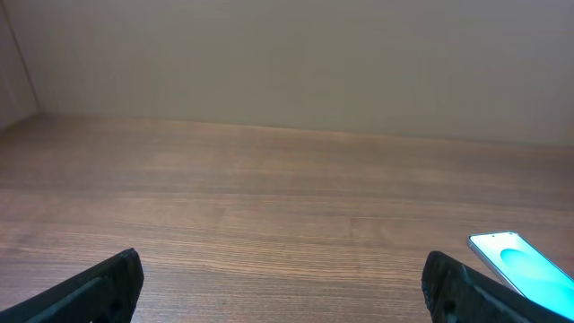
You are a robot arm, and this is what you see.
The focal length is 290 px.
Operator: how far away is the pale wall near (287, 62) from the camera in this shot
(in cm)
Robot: Approx. 55.3 cm
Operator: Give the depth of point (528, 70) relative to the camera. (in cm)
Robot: Approx. 54.7 cm
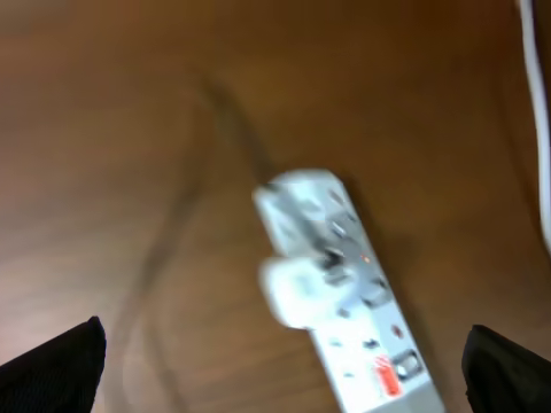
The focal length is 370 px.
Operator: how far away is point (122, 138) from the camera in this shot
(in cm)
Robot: Approx. 35.1 cm
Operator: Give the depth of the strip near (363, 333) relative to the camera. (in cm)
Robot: Approx. 26.4 cm
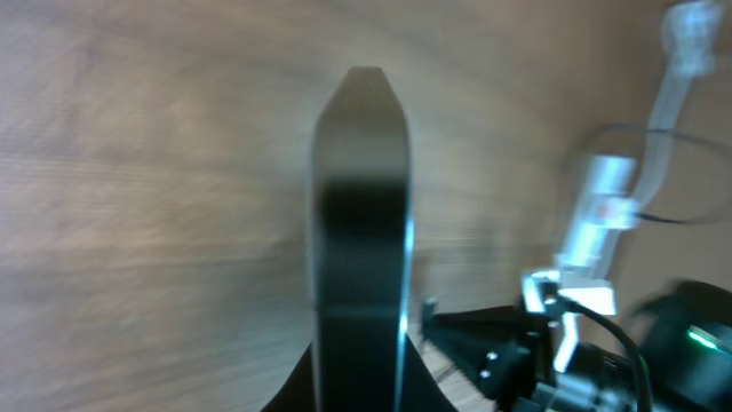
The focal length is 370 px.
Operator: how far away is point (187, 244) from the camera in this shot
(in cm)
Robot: Approx. 20.6 cm
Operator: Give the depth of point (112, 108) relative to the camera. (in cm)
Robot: Approx. 16.7 cm
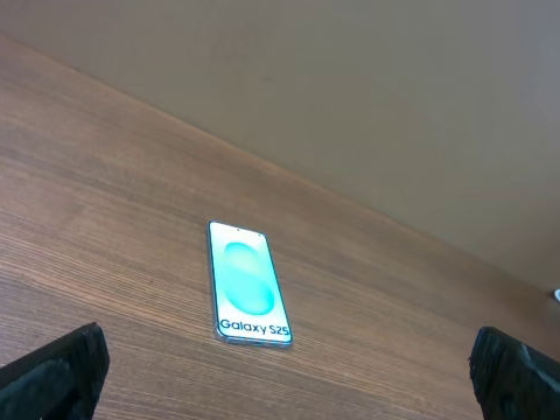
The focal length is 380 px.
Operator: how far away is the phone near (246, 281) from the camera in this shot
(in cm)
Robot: Approx. 35.7 cm
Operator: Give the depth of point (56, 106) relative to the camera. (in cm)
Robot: Approx. 45.1 cm
